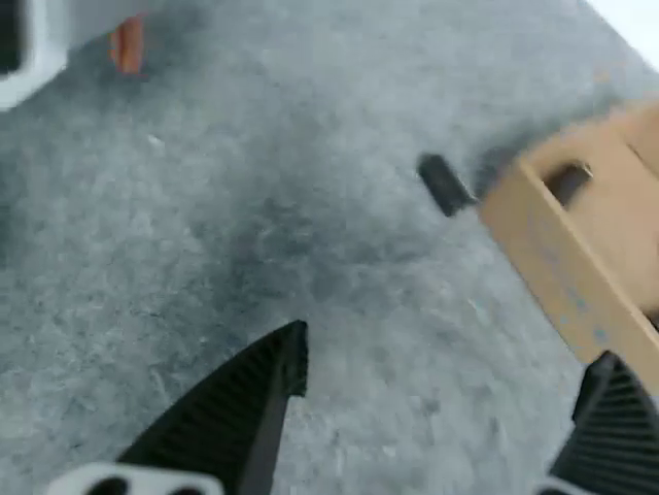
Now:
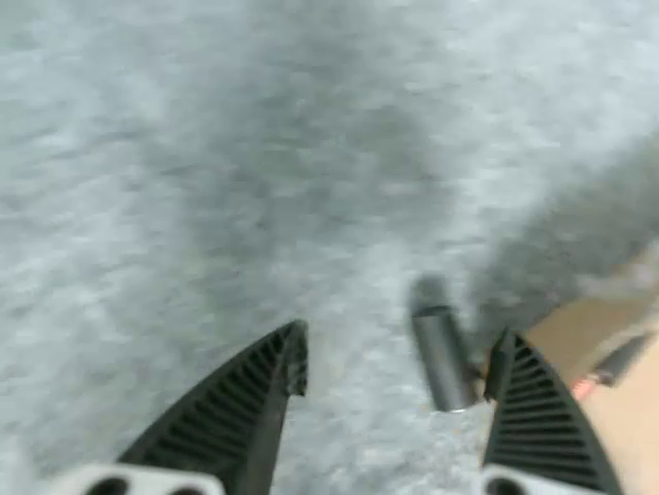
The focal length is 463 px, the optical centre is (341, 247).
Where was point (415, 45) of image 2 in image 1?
[391, 40]
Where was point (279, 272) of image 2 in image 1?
[325, 136]
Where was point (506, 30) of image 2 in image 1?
[439, 38]
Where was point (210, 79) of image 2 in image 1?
[281, 44]
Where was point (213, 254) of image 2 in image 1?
[286, 123]
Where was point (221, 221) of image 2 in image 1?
[290, 108]
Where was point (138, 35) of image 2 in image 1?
[242, 22]
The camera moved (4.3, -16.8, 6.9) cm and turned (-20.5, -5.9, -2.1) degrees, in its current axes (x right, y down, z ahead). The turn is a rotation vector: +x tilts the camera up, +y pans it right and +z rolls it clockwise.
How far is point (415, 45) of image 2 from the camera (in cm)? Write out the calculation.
In image 1: (391, 40)
Lens distortion: small
With the camera's turn undone = (391, 40) rotated by (20.5, 5.9, 2.1) degrees = (476, -214)
Shift in y = -214 - 45 = -259 px
Pixels from centre = -214 - 247 = -461 px
Depth = (focal length * move down - pixels from centre * move ahead) / shift = (463 * (-16.8) - (-461) * 6.9) / (-259) = (-7778.4 - (-3180.9)) / (-259) = -4597.5 / (-259) = 17.8 cm
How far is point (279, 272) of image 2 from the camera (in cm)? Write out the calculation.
In image 1: (325, 136)
Lens distortion: small
With the camera's turn undone = (325, 136) rotated by (20.5, 5.9, 2.1) degrees = (383, -65)
Shift in y = -65 - 272 = -337 px
Pixels from centre = -65 - 247 = -312 px
Depth = (focal length * move down - pixels from centre * move ahead) / shift = (463 * (-16.8) - (-312) * 6.9) / (-337) = (-7778.4 - (-2152.8)) / (-337) = -5625.6 / (-337) = 16.7 cm
